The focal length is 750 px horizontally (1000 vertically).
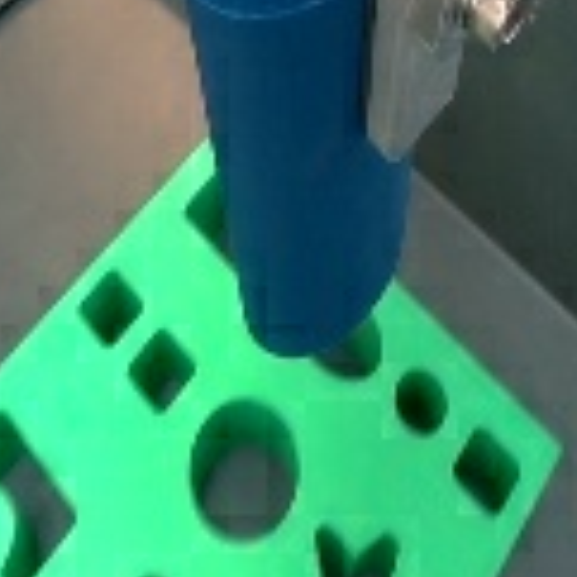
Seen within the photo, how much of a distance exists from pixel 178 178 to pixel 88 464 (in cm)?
12.9

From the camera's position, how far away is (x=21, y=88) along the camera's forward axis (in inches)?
19.94

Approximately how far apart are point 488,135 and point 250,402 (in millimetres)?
190

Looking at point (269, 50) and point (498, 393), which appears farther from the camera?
point (498, 393)

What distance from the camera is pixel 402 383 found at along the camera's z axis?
1.293ft

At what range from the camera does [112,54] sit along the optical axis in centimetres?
52.0

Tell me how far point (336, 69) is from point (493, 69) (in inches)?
12.76

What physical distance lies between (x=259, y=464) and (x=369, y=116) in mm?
295

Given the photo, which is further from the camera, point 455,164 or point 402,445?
point 455,164

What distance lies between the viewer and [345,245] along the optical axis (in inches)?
6.45

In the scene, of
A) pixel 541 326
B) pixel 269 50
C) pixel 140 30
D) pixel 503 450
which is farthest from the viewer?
pixel 140 30

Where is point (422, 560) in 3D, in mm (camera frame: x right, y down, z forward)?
(61, 93, 354)

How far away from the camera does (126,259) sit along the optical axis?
0.41 metres

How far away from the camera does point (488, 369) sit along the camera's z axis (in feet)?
1.45

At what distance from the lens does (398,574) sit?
0.35 metres

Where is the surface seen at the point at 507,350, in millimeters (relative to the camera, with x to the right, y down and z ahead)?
(130, 27, 447)

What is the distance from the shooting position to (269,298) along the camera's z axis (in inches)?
6.93

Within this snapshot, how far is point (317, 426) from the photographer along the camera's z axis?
37.5 cm

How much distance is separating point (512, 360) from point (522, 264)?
4.9 centimetres

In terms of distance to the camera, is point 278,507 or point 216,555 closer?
point 216,555

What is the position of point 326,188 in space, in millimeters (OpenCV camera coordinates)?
(8, -15, 149)

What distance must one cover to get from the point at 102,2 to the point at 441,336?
315 mm

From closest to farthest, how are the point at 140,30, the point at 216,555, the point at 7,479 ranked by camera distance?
the point at 216,555, the point at 7,479, the point at 140,30
